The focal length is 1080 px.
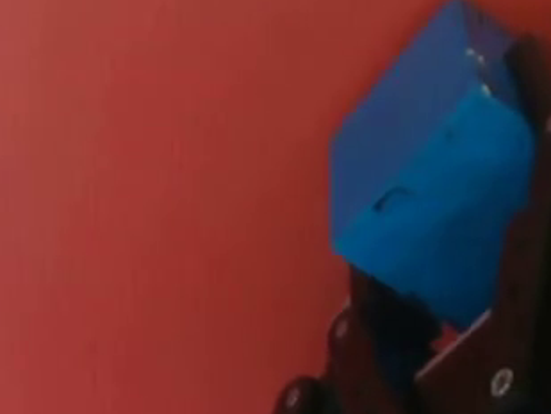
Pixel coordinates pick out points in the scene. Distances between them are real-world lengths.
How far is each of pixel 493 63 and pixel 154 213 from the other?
0.354 ft

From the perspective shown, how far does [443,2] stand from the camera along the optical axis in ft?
0.881

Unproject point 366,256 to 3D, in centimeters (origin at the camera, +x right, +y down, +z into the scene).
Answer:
(2.0, 1.1, 23.7)

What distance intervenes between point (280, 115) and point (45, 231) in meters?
0.073

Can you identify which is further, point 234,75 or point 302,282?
point 302,282

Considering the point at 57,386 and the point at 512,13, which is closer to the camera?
the point at 512,13

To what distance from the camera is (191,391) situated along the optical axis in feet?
1.086

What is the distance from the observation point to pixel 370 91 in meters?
0.278

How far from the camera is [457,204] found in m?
0.228

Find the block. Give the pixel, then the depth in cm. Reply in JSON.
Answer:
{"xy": [430, 186], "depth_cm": 22.7}

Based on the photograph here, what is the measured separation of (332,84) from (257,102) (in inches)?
0.78

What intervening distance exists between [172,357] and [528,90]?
146 mm

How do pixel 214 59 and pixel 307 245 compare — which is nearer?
pixel 214 59

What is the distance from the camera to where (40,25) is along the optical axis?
27.2 cm

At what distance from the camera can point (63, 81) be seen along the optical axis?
279mm

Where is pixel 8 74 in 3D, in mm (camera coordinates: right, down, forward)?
(-66, -33, 278)

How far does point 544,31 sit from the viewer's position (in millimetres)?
272

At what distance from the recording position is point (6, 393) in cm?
33.0
